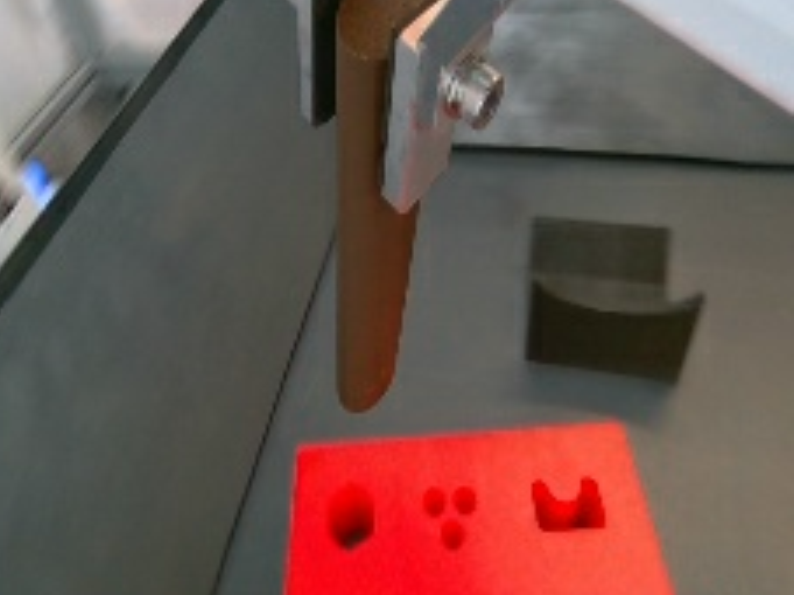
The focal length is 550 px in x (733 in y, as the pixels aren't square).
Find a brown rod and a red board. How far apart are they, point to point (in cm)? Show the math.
Brown rod: pixel (376, 243), depth ≈ 16.4 cm
Red board: pixel (522, 561), depth ≈ 33.4 cm
Difference across the image ≈ 17.9 cm
Depth difference = 33.4 − 16.4 = 17.0 cm
Total distance = √(difference across the image² + depth difference²) = √(17.9² + 17.0²) = 24.7 cm
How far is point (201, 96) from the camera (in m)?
0.542
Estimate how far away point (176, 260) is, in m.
0.467
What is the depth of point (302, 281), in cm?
55.0
